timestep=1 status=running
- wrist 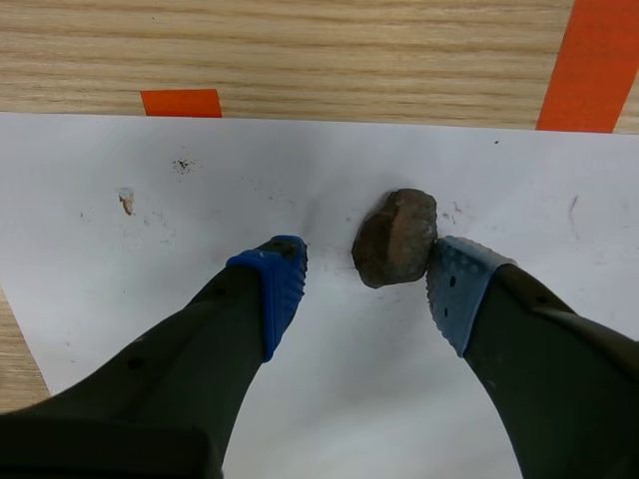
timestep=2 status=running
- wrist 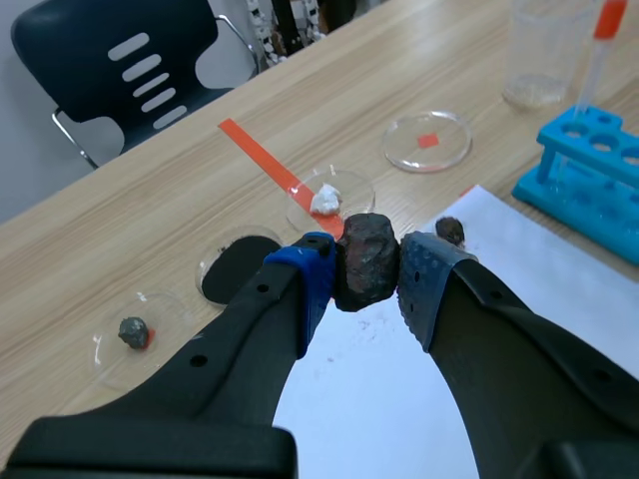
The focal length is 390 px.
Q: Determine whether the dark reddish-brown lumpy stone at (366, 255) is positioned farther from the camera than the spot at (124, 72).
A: Nope
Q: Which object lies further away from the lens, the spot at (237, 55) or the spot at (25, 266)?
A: spot at (237, 55)
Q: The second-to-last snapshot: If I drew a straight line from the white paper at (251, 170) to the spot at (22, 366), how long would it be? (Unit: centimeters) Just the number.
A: 12.7
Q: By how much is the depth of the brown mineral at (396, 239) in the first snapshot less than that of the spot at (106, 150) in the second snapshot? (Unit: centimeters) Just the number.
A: 99.3
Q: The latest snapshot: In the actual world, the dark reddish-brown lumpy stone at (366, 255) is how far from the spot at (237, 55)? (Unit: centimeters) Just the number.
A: 135.5
